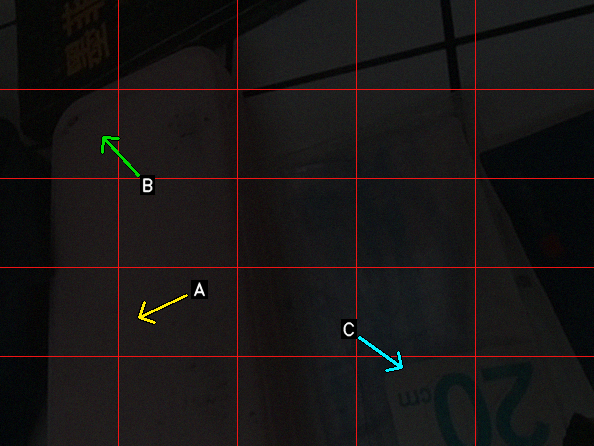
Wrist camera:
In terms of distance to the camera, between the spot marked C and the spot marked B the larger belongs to the spot marked B.
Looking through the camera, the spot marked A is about 21.3 cm away.
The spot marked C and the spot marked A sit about 9.1 cm from each other.
